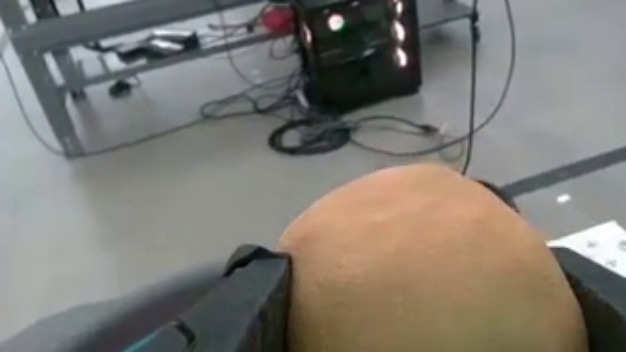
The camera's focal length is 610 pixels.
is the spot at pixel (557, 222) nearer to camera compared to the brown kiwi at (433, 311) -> no
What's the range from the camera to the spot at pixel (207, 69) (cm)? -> 315.0
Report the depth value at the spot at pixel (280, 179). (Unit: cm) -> 223.0
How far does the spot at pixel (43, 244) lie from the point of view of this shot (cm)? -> 215.4
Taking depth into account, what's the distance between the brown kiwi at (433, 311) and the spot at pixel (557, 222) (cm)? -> 185.9
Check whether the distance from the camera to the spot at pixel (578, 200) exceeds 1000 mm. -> yes
